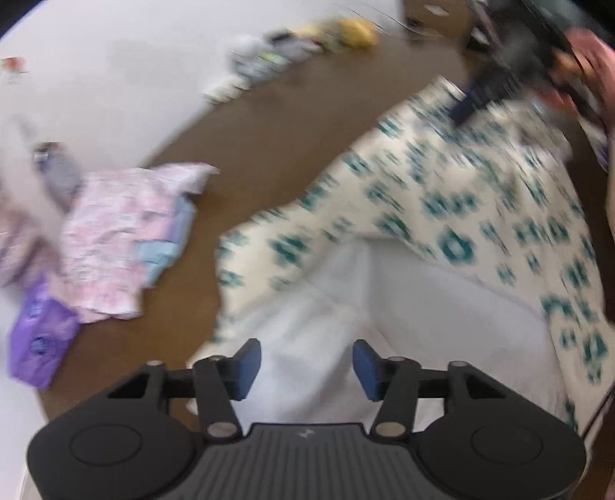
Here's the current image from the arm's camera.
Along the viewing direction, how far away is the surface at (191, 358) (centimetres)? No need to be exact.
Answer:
It's roughly 23 cm from the lens.
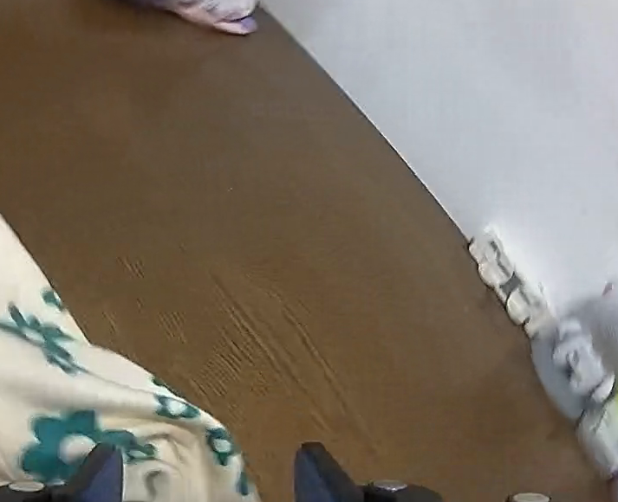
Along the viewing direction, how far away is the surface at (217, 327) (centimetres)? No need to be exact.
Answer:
It's roughly 28 cm from the lens.
